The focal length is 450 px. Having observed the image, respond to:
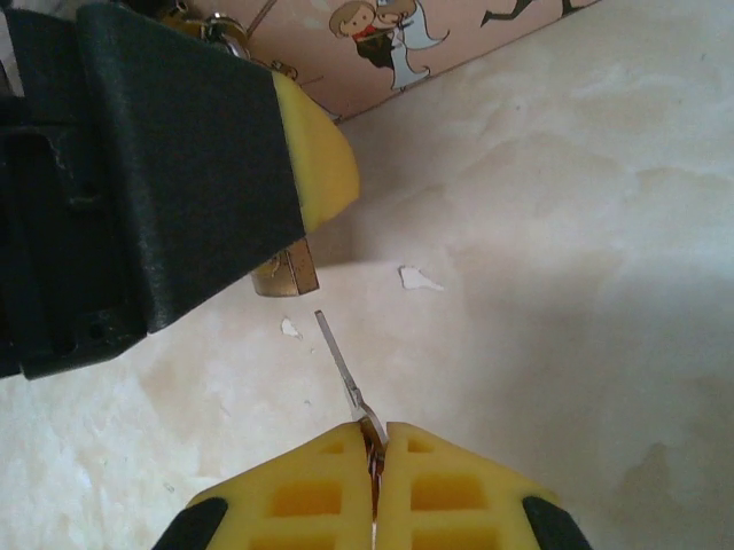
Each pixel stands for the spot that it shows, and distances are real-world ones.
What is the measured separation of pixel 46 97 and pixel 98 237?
0.98 inches

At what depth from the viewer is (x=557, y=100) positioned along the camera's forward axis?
0.126 m

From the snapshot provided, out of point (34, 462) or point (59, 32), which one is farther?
point (34, 462)

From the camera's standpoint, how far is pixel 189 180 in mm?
85

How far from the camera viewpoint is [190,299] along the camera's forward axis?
0.085 meters

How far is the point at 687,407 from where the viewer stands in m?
0.095

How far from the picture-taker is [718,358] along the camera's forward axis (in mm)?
94

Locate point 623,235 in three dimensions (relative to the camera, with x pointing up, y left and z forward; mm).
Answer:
(11, -62, 109)

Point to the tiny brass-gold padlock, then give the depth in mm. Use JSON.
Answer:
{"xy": [289, 273], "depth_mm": 127}

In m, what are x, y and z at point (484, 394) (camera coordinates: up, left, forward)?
(-0.030, -0.031, 0.119)

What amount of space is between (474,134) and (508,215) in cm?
3.0

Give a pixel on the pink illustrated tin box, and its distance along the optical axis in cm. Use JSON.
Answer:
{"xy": [459, 46], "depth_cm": 13.8}

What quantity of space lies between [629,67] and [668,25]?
0.013 metres

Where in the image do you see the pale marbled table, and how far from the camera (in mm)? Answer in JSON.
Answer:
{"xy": [551, 287], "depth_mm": 116}

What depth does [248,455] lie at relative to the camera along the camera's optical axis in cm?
16.1

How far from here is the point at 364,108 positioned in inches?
6.44

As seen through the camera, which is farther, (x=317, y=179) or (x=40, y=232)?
(x=317, y=179)

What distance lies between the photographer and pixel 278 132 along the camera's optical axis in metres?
0.096

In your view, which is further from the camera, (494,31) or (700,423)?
(494,31)

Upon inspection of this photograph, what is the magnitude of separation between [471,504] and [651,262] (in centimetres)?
7.3
